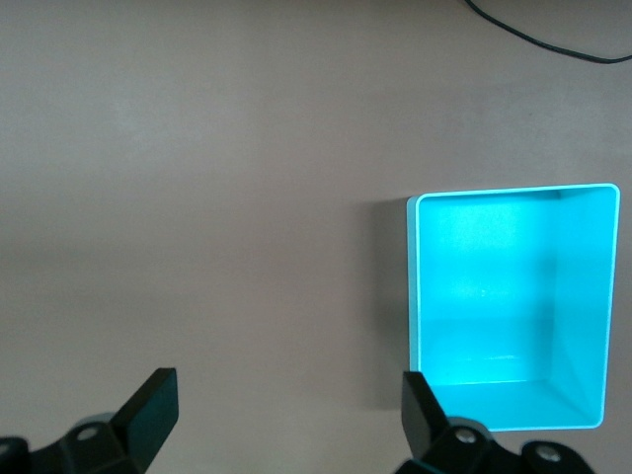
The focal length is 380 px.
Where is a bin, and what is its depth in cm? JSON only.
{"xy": [592, 296], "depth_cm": 49.5}
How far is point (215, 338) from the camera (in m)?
0.588
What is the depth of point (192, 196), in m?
0.552
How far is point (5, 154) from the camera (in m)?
0.546
